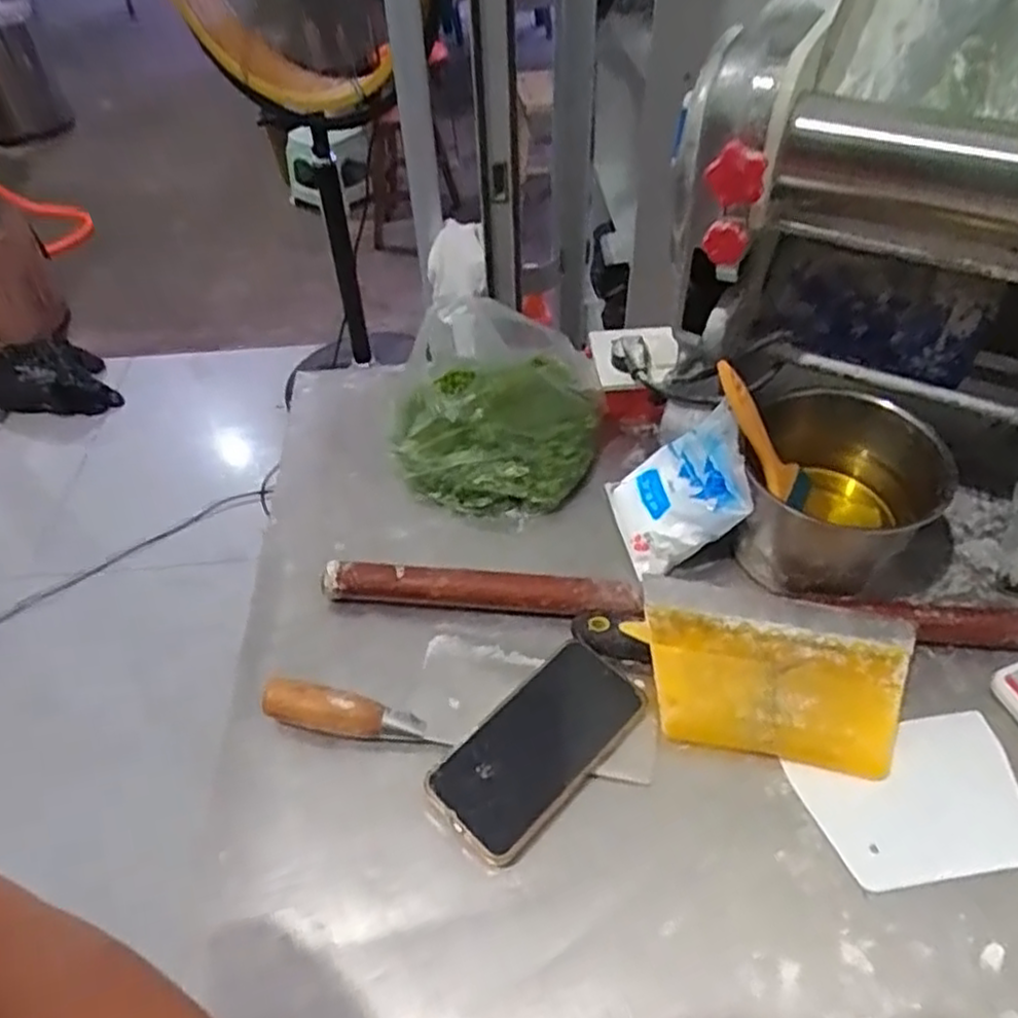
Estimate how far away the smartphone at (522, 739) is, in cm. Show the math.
Opposite edges: (457, 831), (618, 670)
Real size across the line of sight ≈ 15.9 cm
Apparent size = sqrt((618 - 457)^2 + (831 - 670)^2) = 228 px
Focal length ≈ 740 px
Depth = focal length * real size / apparent size = 740 * 15.9 / 228 = 51.6 cm
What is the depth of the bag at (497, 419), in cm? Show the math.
Opposite edges: (489, 297), (489, 515)
Real size across the line of sight ≈ 19.7 cm
Apparent size = 515 - 297 = 218 px
Depth = focal length * real size / apparent size = 740 * 19.7 / 218 = 66.9 cm
